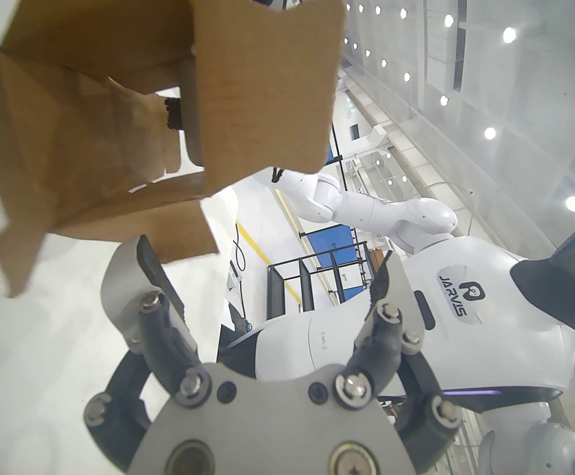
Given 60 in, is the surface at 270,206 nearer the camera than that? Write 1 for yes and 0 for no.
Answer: 0
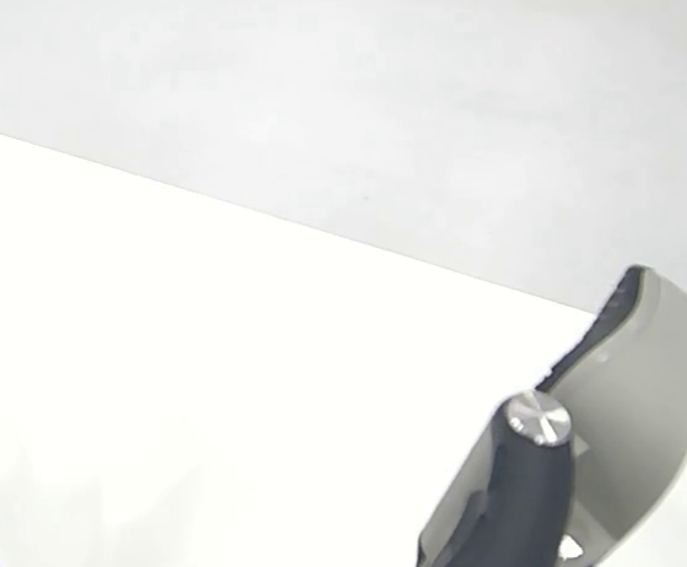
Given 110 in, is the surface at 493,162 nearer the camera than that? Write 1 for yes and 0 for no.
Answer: 1
